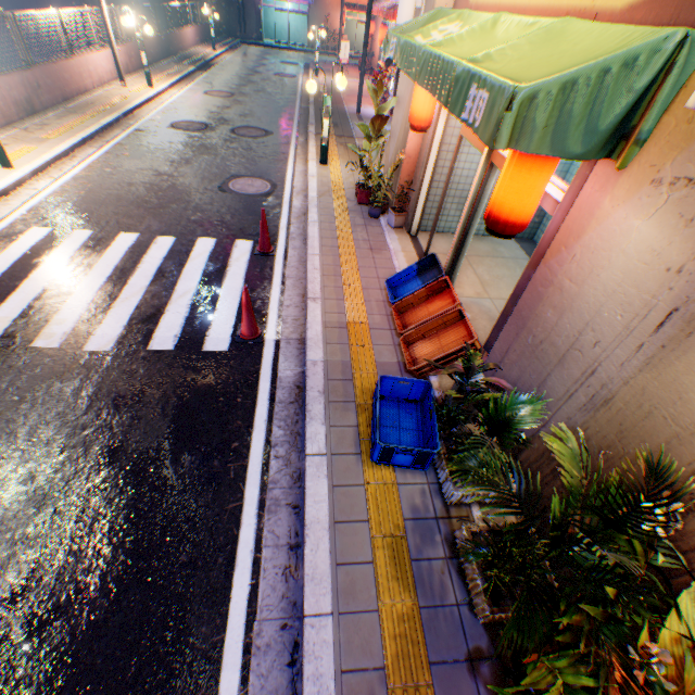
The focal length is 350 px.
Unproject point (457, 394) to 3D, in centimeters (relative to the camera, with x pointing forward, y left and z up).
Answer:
(312, -99, -42)

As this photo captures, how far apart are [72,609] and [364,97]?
22.5m

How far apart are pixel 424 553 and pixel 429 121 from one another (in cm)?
673

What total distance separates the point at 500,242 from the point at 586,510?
6.85 metres

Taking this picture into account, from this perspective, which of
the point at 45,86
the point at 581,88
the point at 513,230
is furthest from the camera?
the point at 45,86

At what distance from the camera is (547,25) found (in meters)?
2.79

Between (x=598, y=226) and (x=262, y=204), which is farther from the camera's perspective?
(x=262, y=204)

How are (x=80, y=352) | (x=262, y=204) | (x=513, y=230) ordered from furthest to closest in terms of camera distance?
(x=262, y=204) > (x=80, y=352) > (x=513, y=230)

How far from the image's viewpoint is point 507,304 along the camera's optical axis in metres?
3.84

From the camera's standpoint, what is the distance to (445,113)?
239 inches

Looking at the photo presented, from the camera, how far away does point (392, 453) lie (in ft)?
11.7

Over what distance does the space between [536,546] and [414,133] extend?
7.02 m

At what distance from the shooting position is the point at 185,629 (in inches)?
109

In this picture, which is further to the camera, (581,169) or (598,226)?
(581,169)

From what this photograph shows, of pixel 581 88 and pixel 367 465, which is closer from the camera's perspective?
pixel 581 88

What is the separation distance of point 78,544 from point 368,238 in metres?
6.53

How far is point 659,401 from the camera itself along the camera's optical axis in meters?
2.20

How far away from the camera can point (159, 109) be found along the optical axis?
43.9 feet

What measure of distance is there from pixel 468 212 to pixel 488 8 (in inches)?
97.0

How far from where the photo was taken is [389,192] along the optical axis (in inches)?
311

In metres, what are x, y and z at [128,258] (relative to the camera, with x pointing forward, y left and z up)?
(6.23, 3.92, 1.59)

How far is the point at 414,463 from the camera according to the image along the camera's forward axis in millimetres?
3684

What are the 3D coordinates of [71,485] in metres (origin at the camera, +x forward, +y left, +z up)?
(3.43, 2.73, -1.37)
